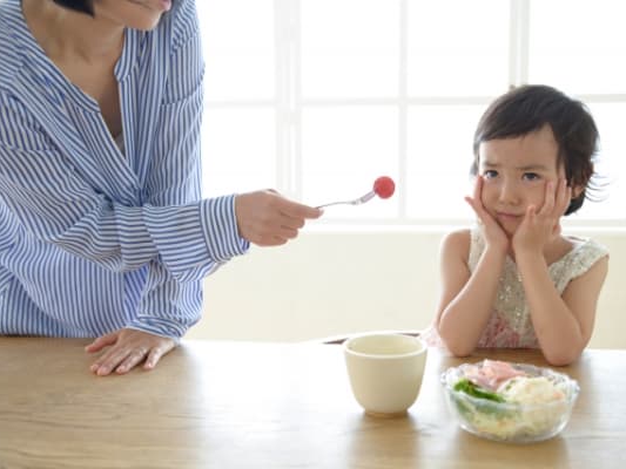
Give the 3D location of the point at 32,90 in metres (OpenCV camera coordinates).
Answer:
(-0.44, -0.23, 1.10)

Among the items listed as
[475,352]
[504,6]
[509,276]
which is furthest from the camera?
[504,6]

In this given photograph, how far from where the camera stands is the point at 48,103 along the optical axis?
112cm

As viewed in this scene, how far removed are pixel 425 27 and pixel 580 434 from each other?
2.66 metres

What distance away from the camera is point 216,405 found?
2.94 feet

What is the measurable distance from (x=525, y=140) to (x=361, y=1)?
2.08 m

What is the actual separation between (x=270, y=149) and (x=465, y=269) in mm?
2044

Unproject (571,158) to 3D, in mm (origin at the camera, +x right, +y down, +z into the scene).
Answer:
(502, -147, 1351)

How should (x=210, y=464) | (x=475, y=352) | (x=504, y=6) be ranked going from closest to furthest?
(x=210, y=464) < (x=475, y=352) < (x=504, y=6)

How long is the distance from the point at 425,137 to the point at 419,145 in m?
0.05

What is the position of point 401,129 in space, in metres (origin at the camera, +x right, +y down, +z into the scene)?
(0.40, -0.48, 3.20)

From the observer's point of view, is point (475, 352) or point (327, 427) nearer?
point (327, 427)

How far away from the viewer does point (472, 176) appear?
5.00ft

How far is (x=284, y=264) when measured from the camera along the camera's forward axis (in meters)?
3.21

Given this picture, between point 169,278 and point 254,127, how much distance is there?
88.2 inches

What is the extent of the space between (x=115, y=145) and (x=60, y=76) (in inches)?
5.4

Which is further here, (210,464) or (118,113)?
(118,113)

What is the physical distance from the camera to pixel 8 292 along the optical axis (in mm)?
1259

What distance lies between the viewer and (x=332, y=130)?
330 cm

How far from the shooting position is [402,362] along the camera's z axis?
820mm

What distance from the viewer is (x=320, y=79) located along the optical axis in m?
3.28

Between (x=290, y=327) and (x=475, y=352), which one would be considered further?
(x=290, y=327)

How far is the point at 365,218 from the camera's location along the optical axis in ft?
10.7
